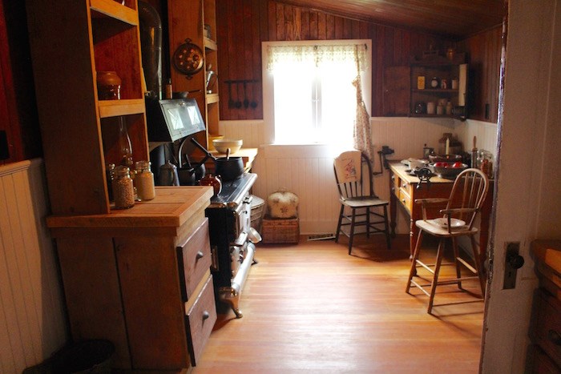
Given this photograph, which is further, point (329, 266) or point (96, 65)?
point (329, 266)

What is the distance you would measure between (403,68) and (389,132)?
2.14ft

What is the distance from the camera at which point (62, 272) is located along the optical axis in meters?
1.97

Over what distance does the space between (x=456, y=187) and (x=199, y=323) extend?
88.7 inches

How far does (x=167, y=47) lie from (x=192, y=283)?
2366 millimetres

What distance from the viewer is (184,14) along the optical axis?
146 inches

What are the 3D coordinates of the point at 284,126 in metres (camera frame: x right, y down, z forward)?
(0.05, -0.65, 4.89)

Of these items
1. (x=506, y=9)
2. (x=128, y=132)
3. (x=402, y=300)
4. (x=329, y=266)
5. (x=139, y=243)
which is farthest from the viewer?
(x=329, y=266)

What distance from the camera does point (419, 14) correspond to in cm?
382

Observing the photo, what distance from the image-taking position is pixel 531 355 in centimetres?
136

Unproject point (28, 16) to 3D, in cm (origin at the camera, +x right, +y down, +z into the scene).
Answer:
(-95, -65, 174)

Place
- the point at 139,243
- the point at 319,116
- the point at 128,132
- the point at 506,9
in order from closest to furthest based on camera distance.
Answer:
the point at 506,9, the point at 139,243, the point at 128,132, the point at 319,116

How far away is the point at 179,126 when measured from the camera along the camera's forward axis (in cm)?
296

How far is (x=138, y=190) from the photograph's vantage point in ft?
7.09

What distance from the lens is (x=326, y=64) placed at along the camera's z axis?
4680 millimetres

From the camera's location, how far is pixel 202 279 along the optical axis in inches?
93.4

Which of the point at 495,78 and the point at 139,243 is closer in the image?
the point at 139,243

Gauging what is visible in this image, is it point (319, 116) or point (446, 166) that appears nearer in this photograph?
point (446, 166)

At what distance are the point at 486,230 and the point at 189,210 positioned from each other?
251 centimetres

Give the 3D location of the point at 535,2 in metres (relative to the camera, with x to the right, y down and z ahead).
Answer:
(0.65, -0.47, 1.17)

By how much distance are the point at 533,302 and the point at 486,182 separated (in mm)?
1928

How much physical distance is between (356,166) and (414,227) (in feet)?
3.42

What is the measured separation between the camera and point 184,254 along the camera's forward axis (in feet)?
6.69
